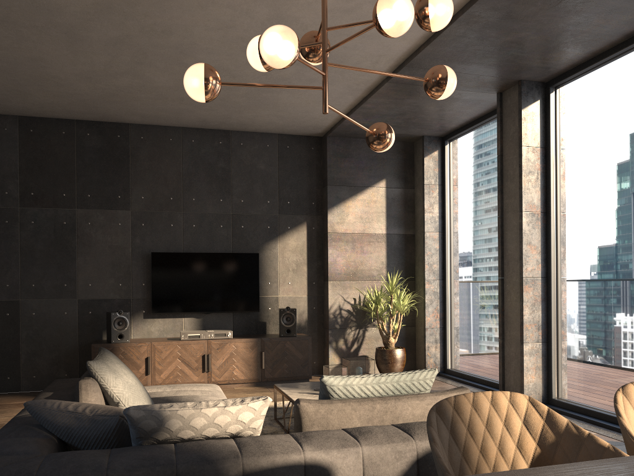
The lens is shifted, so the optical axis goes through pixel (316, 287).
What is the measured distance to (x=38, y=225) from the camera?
20.0 ft

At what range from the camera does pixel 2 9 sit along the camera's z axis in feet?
12.3

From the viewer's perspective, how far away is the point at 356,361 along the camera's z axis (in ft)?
13.5

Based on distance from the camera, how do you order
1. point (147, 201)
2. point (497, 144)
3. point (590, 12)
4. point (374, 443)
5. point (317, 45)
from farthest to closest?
point (147, 201) → point (497, 144) → point (590, 12) → point (317, 45) → point (374, 443)

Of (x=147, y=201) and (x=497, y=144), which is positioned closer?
(x=497, y=144)

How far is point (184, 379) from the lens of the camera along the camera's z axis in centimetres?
603

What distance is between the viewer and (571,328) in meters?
4.83

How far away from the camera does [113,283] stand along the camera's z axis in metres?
6.31

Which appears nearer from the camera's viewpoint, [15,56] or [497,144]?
[15,56]

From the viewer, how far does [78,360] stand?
245 inches

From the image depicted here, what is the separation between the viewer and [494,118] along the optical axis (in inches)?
232

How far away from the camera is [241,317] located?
22.1ft

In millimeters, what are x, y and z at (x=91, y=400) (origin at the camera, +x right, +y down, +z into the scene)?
(-1113, 556, 2704)

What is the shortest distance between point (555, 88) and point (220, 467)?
15.5ft

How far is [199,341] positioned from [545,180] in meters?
3.90

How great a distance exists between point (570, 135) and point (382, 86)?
5.69ft

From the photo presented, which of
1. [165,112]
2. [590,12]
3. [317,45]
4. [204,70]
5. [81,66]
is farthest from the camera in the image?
[165,112]

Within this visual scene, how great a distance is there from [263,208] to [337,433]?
5.06 m

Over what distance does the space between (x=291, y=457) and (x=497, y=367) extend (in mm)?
4521

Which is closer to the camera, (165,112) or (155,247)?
(165,112)

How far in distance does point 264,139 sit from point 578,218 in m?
3.78

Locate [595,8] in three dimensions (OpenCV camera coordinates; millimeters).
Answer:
(1888, -1896, 3709)

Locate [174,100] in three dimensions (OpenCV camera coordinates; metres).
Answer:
(-1.46, -1.92, 5.59)
